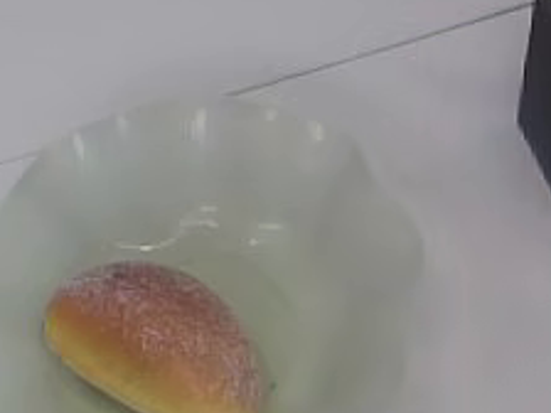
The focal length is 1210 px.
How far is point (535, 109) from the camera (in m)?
0.61
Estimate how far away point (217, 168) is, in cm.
61.6
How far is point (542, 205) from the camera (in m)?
0.62
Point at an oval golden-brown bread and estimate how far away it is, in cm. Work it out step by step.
Location: (146, 333)
Opposite edges: (65, 285), (262, 402)
Apparent span = √((262 − 65)² + (402 − 285)²) = 229 px
Physical span ≈ 10.8 cm
Distance = focal length × physical span / apparent span = 1210 × 10.8 / 229 = 57.1 cm
